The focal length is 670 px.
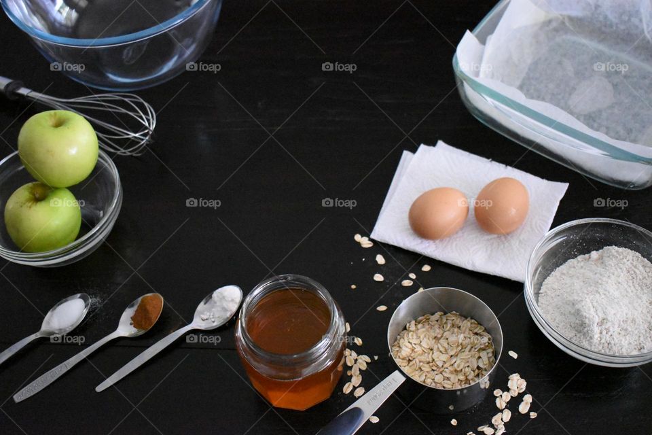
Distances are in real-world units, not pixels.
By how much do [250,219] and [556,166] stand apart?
48cm

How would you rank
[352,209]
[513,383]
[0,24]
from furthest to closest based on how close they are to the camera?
[0,24] → [352,209] → [513,383]

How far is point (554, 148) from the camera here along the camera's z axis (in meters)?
1.02

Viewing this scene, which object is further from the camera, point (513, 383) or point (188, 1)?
point (188, 1)

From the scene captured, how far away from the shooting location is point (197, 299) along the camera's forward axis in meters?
0.94

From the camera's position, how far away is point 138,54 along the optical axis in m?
1.01

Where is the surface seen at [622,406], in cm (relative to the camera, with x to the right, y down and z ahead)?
(37, 23, 84)

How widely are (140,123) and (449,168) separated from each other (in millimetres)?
516

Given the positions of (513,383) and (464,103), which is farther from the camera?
(464,103)

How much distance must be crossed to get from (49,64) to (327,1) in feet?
1.69

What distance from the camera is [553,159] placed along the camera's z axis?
104 centimetres

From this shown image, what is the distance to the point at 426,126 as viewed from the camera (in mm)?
1099

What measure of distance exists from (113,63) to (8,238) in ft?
0.98

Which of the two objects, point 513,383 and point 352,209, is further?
point 352,209

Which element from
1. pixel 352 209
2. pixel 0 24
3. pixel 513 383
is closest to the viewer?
pixel 513 383

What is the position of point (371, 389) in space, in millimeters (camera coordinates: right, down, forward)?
(57, 217, 850)

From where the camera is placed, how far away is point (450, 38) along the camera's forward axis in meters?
1.21

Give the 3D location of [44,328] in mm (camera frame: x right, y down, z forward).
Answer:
(-382, 151, 913)

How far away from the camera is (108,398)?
868mm

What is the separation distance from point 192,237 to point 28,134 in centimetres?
27

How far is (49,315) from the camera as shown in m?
0.92

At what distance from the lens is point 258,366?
0.77 m

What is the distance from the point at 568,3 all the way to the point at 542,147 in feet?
0.98
